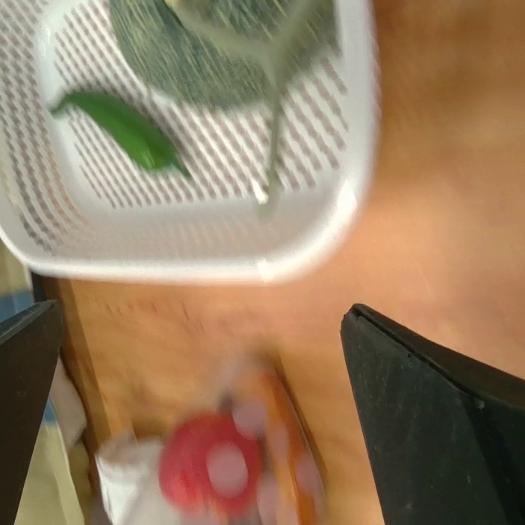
1. Should the end effector go left or right so it's aligned with the slim green pepper? Answer in a sentence.
It's left for the slim green pepper.
2. How far in front of the tool tip does the slim green pepper sit along the gripper's pointing direction, ignoring sideways offset, in centimeters? Tell me briefly.
About 21.8 centimeters.
